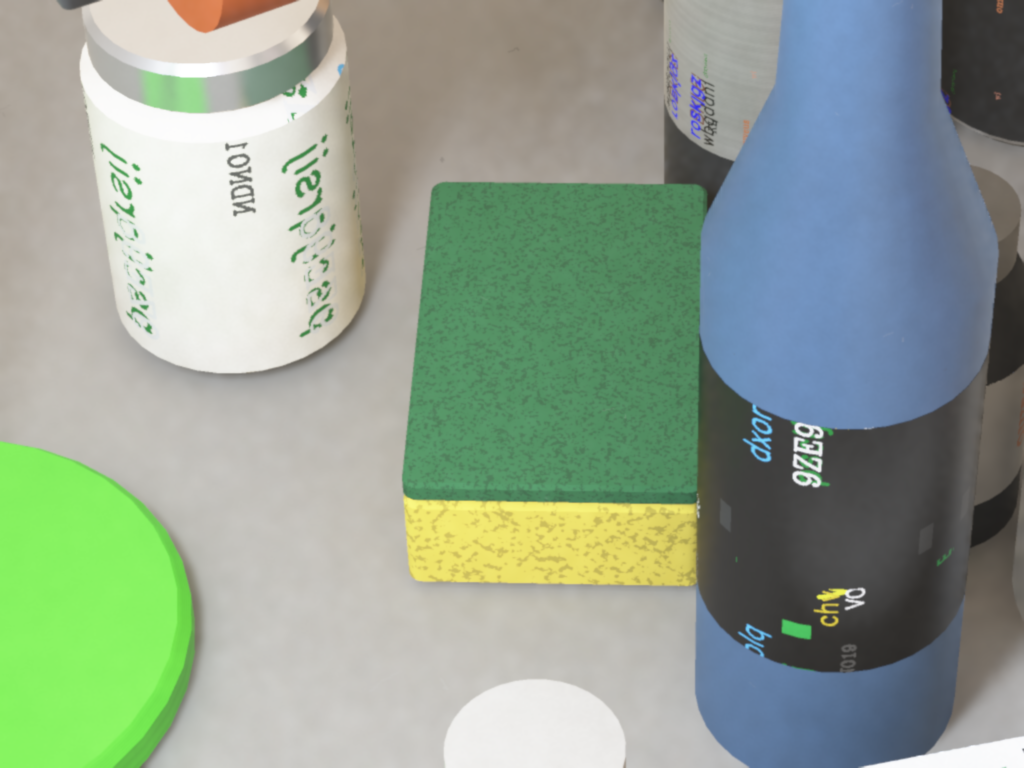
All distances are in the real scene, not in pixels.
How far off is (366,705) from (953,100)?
0.25m

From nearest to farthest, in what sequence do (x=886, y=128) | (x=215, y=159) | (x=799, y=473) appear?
1. (x=886, y=128)
2. (x=799, y=473)
3. (x=215, y=159)

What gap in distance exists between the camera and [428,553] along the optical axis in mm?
783

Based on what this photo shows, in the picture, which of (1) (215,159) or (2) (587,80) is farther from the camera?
(2) (587,80)

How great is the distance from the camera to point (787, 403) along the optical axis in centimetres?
66.3

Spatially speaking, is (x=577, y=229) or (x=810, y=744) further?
(x=577, y=229)

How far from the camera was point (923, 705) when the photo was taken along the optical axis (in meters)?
0.73

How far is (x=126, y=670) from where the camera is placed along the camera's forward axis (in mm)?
757

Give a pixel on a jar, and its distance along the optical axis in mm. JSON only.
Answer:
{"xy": [225, 180], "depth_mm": 792}

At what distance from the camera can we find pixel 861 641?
2.327 feet

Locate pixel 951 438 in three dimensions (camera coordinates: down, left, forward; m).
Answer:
(0.011, -0.090, 0.677)

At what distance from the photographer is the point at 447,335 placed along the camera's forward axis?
2.631 feet

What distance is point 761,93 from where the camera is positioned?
819 millimetres

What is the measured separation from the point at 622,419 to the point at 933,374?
0.14 m

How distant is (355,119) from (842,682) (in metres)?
0.27

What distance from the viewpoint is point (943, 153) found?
2.098 ft

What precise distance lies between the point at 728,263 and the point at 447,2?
1.029 feet

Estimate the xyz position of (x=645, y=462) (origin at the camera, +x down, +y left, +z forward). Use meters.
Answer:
(0.018, -0.031, 0.769)
